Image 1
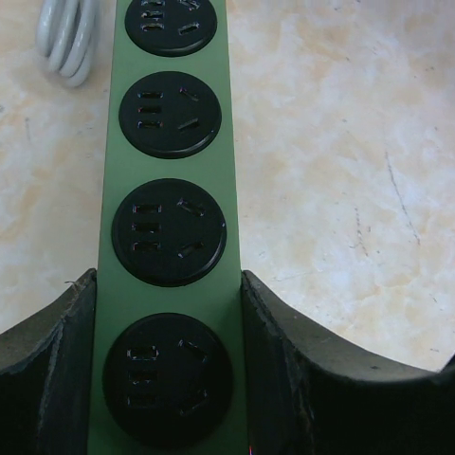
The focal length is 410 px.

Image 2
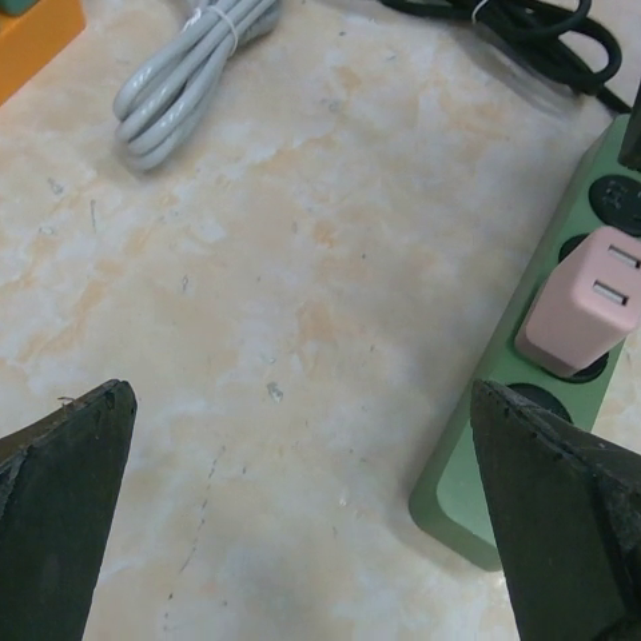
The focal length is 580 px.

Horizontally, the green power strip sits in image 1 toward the left.
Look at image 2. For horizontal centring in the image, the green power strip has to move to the left.
